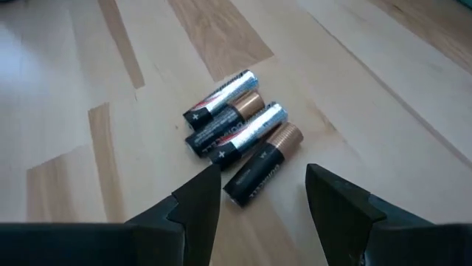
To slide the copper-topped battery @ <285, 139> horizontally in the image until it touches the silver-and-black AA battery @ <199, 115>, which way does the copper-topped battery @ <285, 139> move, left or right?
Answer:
left
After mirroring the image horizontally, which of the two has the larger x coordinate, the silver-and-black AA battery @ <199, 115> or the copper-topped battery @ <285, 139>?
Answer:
the silver-and-black AA battery
